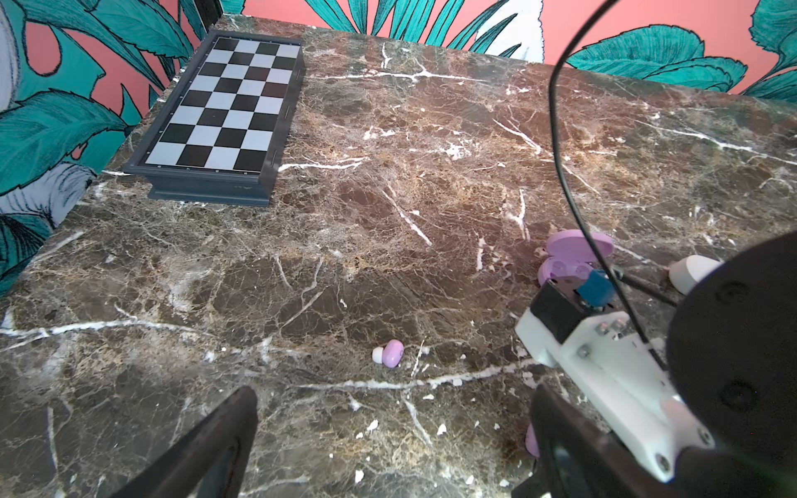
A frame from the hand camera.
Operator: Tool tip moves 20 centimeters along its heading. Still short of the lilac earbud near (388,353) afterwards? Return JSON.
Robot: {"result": false}
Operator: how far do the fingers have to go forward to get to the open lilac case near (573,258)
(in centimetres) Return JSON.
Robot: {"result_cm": 18.3}
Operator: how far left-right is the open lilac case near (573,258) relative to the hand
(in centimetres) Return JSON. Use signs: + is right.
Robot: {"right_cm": 19.0}
